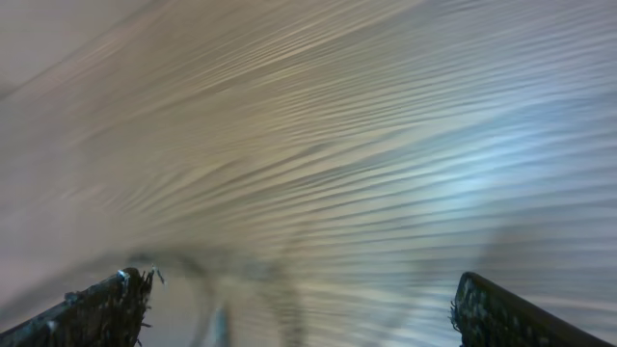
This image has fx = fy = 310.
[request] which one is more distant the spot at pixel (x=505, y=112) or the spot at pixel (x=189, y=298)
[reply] Comparing the spot at pixel (x=189, y=298) and the spot at pixel (x=505, y=112), the more distant object is the spot at pixel (x=189, y=298).
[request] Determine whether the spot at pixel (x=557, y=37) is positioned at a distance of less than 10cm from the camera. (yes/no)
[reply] no
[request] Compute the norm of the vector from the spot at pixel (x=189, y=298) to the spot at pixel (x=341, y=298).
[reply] The spot at pixel (x=189, y=298) and the spot at pixel (x=341, y=298) sit about 18.7cm from each other.
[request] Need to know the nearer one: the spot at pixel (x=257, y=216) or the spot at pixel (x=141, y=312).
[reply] Between the spot at pixel (x=257, y=216) and the spot at pixel (x=141, y=312), the one that comes first in depth is the spot at pixel (x=141, y=312).
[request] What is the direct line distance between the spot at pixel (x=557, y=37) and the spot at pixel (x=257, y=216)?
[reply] The Euclidean distance from the spot at pixel (x=557, y=37) to the spot at pixel (x=257, y=216) measures 26.9cm.
